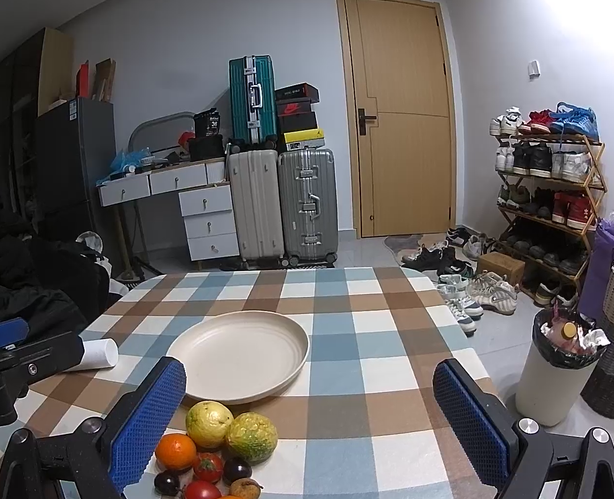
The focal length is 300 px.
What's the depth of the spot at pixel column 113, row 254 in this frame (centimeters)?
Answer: 212.3
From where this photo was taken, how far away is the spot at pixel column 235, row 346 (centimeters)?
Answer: 43.2
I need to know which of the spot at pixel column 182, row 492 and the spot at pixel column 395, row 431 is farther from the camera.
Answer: spot at pixel column 395, row 431
